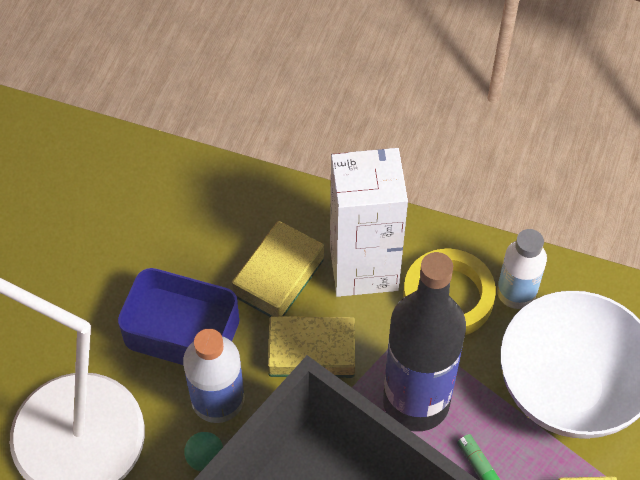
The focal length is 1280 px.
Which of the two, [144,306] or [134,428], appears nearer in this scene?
[134,428]

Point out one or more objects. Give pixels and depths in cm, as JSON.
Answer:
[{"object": "tray", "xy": [174, 313], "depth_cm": 150.3}]

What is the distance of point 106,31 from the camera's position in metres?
2.963

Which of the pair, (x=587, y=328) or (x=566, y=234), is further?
(x=566, y=234)

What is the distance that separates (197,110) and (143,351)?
1434mm

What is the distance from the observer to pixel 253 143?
2.797m

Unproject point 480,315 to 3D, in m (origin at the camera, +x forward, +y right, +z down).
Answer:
(1.477, 0.185, 0.087)

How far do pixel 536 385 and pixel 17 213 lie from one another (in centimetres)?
66.1

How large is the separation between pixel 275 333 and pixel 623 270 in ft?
1.401

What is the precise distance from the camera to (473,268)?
1.510m

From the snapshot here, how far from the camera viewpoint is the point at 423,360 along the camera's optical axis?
1276 mm

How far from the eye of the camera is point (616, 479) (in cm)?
137.2

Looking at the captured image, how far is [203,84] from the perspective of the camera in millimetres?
2882

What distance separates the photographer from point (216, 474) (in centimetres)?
127.7

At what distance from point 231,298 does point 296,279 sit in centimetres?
7.8

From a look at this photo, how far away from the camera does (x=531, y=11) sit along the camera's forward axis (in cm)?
299.3

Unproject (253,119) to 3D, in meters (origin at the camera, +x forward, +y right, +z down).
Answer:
(2.831, -0.147, -0.266)

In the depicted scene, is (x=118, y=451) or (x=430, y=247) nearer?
(x=118, y=451)
